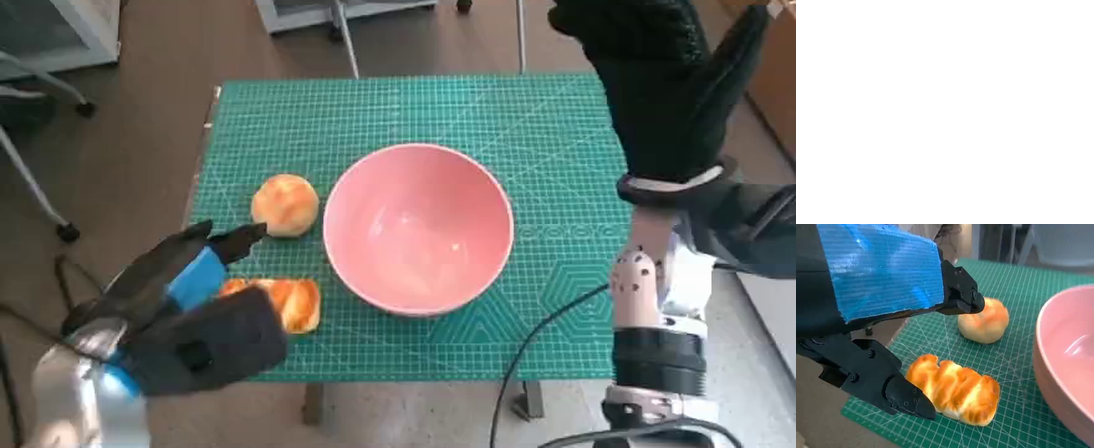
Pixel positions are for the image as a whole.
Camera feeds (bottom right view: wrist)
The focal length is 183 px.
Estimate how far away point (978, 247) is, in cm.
121.1
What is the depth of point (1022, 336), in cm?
29.5
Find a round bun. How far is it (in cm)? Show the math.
Position in the image: (984, 319)
Opposite edges: (964, 337), (1006, 308)
Apparent size = sqrt((1006 - 964)^2 + (337 - 308)^2) = 51 px
Actual size ≈ 7.9 cm
Depth = focal length * actual size / apparent size = 183 * 7.9 / 51 = 28.3 cm
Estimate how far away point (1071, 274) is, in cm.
39.7
